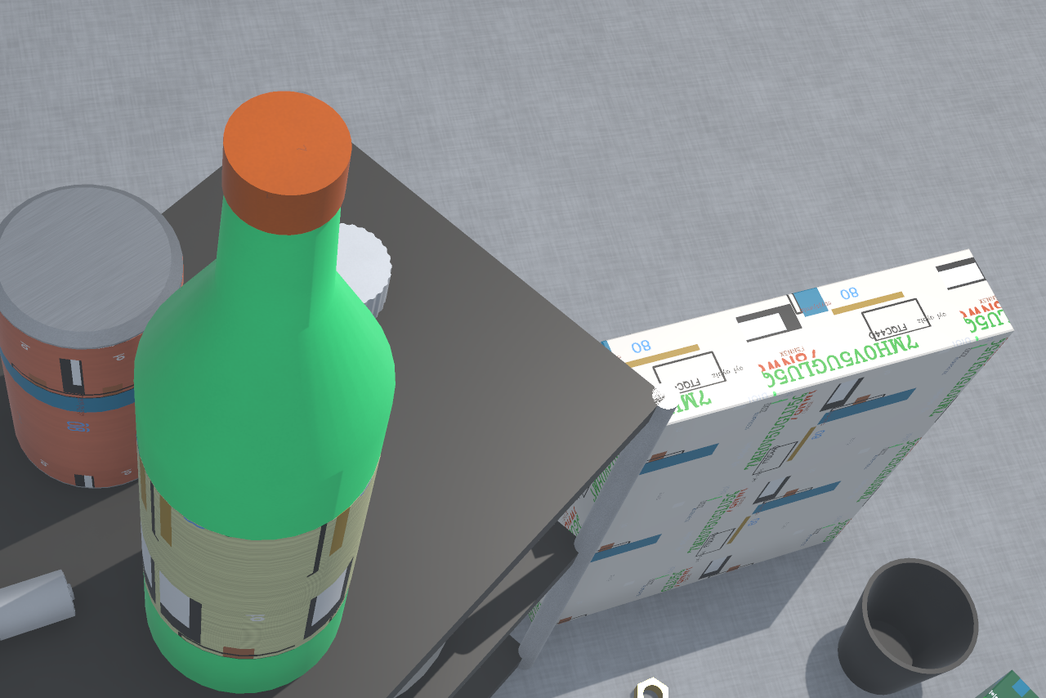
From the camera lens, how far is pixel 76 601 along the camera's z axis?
64.2 cm

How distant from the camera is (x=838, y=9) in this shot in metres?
1.345

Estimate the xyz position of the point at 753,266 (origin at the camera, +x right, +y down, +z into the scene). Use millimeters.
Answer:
(166, -59, 1209)

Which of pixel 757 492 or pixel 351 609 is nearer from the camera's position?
pixel 351 609

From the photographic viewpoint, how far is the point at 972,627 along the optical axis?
3.334ft

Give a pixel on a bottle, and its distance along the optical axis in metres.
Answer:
[261, 414], 0.459 metres

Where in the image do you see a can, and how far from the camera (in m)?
[81, 324], 0.563 m

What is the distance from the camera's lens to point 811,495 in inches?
39.48

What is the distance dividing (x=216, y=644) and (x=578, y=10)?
809mm

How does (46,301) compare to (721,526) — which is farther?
(721,526)

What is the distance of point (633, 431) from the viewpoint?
0.723m

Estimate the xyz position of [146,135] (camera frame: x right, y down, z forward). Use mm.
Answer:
(-262, -149, 1172)

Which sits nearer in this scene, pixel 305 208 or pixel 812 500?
pixel 305 208

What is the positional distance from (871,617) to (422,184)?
0.427 m

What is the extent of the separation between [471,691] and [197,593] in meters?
0.470

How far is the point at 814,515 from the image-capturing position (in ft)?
3.423

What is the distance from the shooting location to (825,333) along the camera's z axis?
0.850m

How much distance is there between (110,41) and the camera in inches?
47.47

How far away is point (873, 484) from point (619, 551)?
0.177 m
